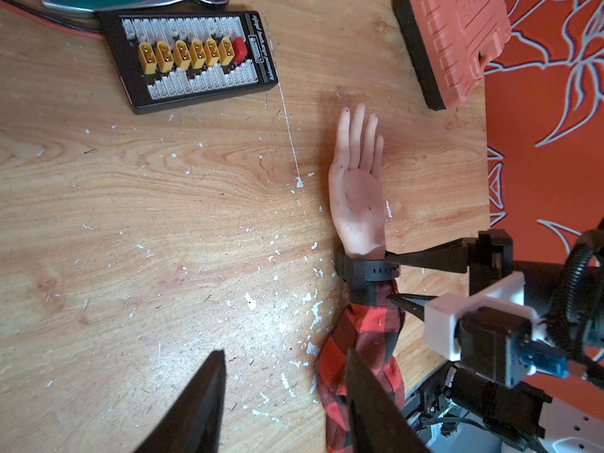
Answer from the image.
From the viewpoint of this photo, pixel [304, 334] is 32 centimeters away.
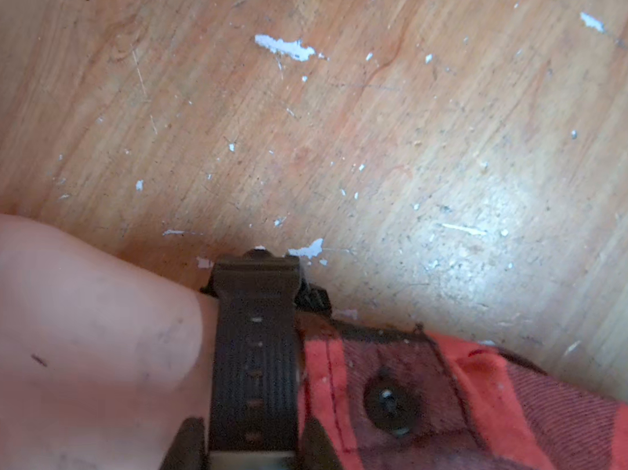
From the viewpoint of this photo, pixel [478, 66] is 19 centimeters away.
